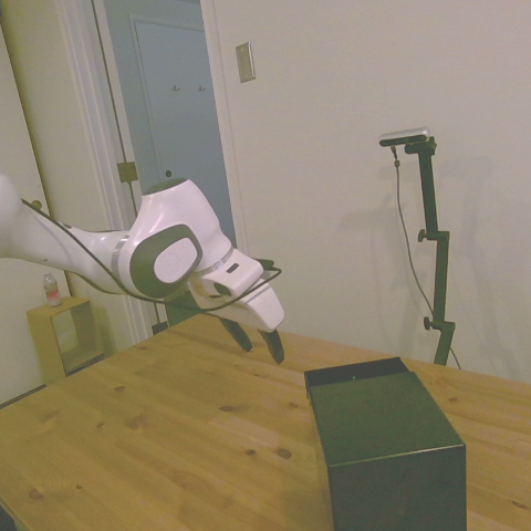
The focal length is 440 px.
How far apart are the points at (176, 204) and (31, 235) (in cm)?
18.5
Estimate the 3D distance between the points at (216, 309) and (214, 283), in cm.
11.6
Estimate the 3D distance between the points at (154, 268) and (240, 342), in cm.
29.0
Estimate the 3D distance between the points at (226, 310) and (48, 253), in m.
0.279
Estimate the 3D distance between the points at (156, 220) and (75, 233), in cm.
12.3
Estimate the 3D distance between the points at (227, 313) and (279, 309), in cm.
10.9
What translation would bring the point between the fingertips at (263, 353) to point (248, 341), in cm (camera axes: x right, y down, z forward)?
-2.9, -1.7, 2.6
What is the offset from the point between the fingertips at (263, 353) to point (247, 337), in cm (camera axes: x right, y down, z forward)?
-3.1, -2.4, 2.3
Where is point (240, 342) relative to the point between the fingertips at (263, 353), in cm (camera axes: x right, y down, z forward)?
-4.2, -1.7, 1.4
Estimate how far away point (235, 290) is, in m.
0.620
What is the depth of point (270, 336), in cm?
70.7
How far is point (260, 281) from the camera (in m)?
0.650
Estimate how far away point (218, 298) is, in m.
0.684
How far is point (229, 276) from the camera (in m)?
0.639
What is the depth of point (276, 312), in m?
0.653
